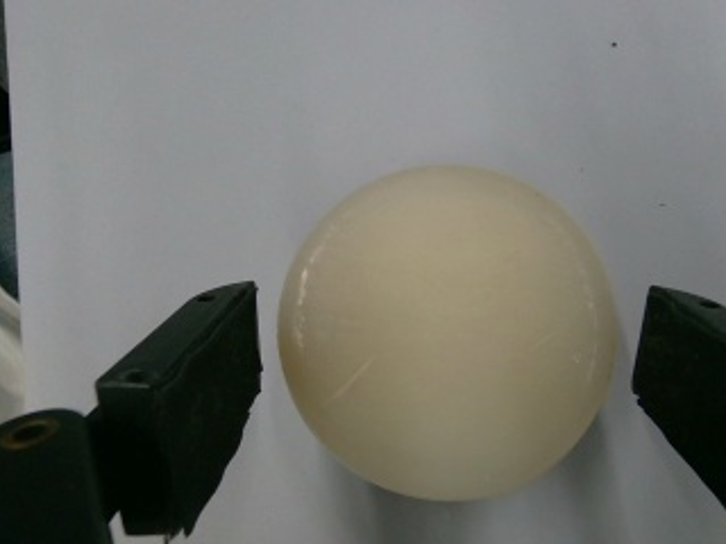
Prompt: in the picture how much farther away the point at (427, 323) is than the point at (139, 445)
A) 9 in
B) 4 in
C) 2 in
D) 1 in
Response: D

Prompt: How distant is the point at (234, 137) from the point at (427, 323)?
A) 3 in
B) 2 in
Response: A

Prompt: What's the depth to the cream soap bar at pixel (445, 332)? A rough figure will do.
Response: 3 in.

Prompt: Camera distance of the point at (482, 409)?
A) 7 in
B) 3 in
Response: B

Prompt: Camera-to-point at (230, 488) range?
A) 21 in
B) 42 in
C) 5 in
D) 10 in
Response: C

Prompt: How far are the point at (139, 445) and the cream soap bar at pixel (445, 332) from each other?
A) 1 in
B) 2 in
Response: B

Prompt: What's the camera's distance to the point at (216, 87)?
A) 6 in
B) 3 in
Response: A

